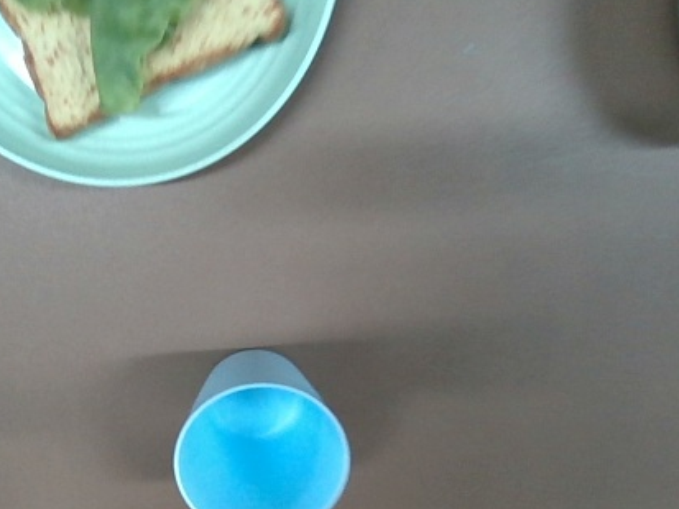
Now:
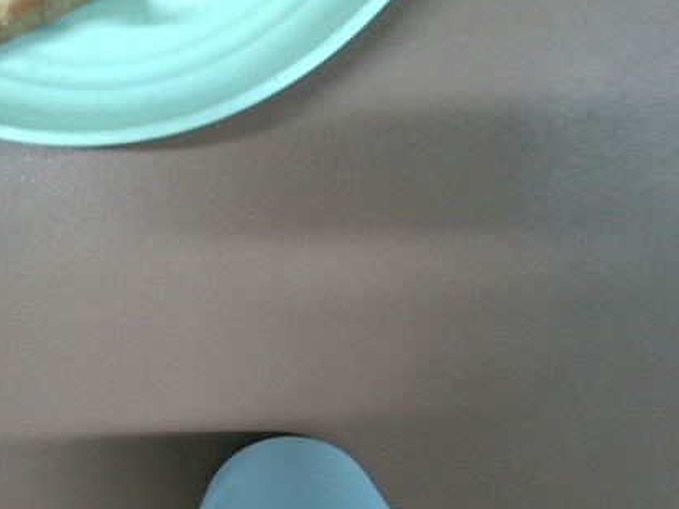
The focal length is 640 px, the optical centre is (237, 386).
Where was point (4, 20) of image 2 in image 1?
[84, 124]
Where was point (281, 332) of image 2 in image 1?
[241, 287]
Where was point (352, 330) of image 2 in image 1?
[283, 285]
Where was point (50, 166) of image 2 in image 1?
[104, 196]
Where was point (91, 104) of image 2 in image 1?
[130, 162]
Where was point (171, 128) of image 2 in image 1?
[174, 175]
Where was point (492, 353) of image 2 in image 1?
[367, 295]
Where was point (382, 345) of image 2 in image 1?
[301, 293]
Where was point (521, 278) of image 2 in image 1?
[379, 249]
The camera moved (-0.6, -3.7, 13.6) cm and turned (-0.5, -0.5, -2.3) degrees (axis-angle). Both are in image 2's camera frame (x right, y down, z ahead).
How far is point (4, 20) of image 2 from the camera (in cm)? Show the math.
Match in image 1: (84, 124)
Lens distortion: small
Corrected for the turn = (84, 124) rotated by (0.5, 0.5, 2.3) degrees = (100, 112)
Shift in x = 100 - 4 = 96 px
Pixels from centre = 100 - 237 = -137 px
Depth = (focal length * move right - pixels from centre * move ahead) / shift = (640 * (-0.6) - (-137) * 13.6) / 96 = (-384 - (-1863.2)) / 96 = 1479.2 / 96 = 15.4 cm
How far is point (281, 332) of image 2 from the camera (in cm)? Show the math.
Match in image 1: (241, 287)
Lens distortion: small
Corrected for the turn = (241, 287) rotated by (0.5, 0.5, 2.3) degrees = (251, 282)
Shift in y = 282 - 332 = -50 px
Pixels from centre = 282 - 386 = -104 px
Depth = (focal length * move down - pixels from centre * move ahead) / shift = (640 * (-3.7) - (-104) * 13.6) / (-50) = (-2368 - (-1414.4)) / (-50) = -953.6 / (-50) = 19.1 cm
